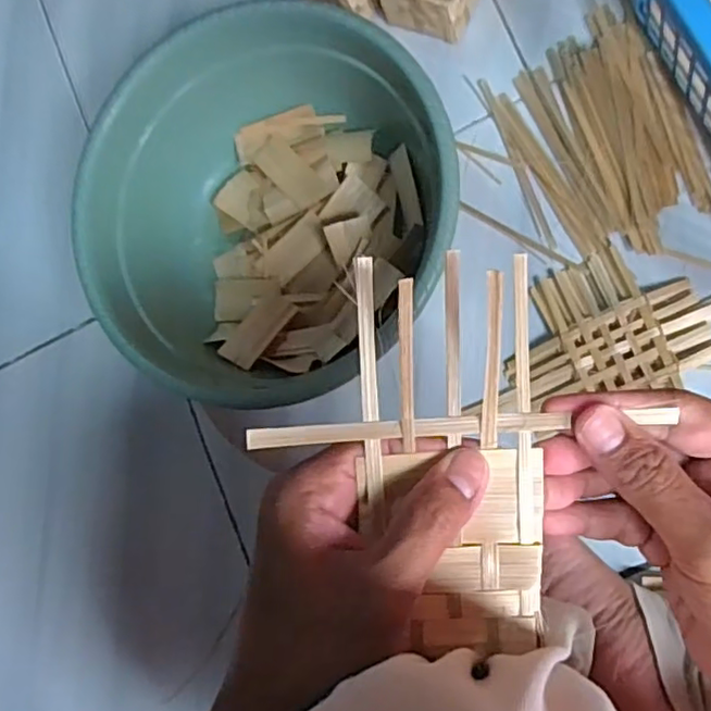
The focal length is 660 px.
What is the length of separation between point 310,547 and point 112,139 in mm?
434

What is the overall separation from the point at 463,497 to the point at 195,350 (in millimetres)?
373

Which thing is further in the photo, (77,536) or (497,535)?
(77,536)

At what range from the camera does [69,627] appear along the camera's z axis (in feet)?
2.13

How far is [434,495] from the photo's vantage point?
0.753 ft

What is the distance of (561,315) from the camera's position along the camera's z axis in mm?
530

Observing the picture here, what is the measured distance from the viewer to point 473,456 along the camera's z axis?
0.795ft

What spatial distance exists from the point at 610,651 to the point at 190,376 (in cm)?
36.8

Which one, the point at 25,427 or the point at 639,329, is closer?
the point at 639,329

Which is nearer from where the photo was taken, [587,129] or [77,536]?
[587,129]

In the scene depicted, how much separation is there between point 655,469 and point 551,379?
0.31 m

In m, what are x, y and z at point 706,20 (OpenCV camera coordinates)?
(0.211, -0.200, 0.398)

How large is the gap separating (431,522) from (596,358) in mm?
340

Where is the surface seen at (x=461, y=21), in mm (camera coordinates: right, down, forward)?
(92, -280, 580)

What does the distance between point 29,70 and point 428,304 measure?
50.3 centimetres

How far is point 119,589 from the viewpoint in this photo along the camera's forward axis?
646mm

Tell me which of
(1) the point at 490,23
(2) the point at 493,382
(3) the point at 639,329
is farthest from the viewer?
(1) the point at 490,23

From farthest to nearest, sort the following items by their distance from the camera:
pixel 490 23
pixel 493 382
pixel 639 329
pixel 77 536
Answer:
pixel 77 536
pixel 490 23
pixel 639 329
pixel 493 382

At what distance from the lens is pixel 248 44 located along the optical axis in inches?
21.80

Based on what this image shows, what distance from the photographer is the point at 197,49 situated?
55.3 cm

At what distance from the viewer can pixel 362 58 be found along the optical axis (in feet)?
1.68

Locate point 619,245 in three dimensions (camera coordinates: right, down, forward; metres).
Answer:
(0.213, -0.088, 0.526)

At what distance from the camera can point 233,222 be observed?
0.62 m
